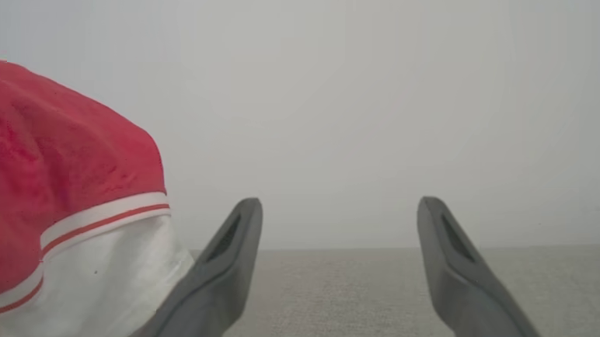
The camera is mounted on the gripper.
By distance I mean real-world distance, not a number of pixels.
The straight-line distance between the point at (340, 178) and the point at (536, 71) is 280mm.
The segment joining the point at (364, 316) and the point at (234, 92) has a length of 344mm.
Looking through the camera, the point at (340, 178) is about 545mm away.
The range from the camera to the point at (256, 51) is 503mm.
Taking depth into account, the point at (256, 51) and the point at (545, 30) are 349mm apart.
